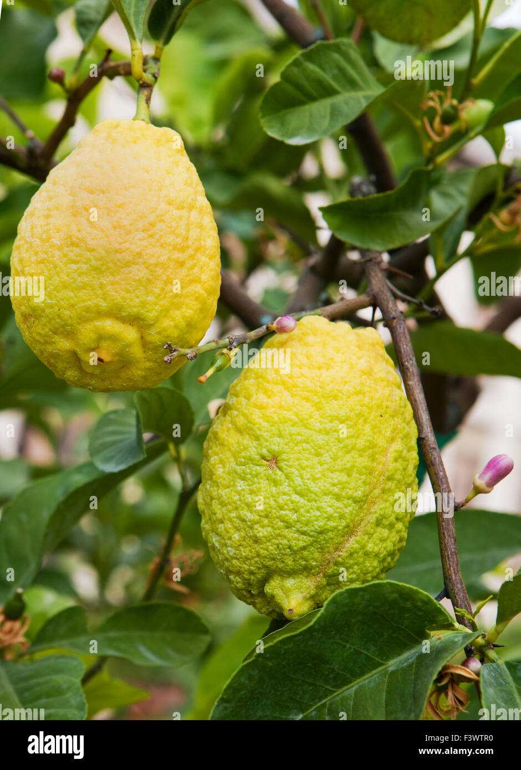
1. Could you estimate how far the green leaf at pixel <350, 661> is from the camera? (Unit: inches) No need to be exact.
It's roughly 14 in from the lens.
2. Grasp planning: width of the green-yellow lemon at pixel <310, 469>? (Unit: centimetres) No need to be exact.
Something like 7 cm.
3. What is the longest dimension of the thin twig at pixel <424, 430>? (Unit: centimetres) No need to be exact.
close to 13 cm
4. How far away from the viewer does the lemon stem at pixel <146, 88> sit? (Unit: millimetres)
371 mm from the camera.
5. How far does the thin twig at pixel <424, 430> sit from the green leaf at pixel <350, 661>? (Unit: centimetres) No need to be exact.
They're about 8 cm apart.
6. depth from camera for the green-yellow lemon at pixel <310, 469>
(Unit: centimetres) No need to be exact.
Somewhere near 36 cm.
